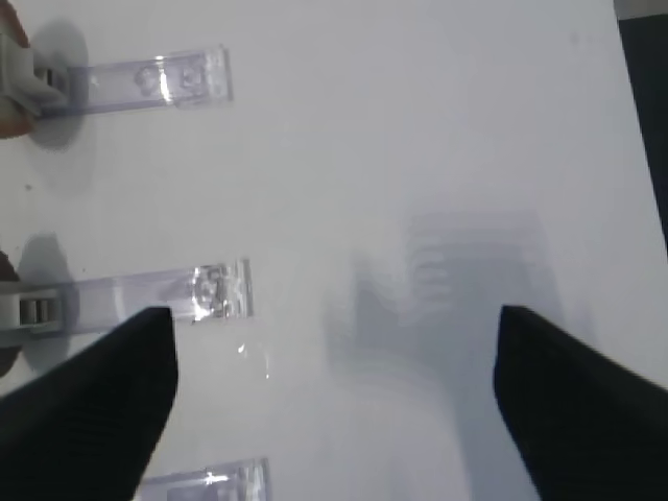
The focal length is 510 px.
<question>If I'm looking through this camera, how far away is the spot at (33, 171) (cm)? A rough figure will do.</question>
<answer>34 cm.</answer>
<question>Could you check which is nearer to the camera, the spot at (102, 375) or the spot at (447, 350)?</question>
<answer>The spot at (102, 375).</answer>
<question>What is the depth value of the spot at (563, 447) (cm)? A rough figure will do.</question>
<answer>9 cm.</answer>
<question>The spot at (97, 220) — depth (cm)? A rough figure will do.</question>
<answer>33 cm.</answer>
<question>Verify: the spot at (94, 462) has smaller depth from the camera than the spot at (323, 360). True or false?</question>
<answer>True.</answer>
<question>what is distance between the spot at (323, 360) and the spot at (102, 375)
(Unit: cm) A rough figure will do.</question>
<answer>24 cm.</answer>
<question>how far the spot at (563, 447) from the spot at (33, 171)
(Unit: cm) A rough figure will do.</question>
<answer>35 cm.</answer>
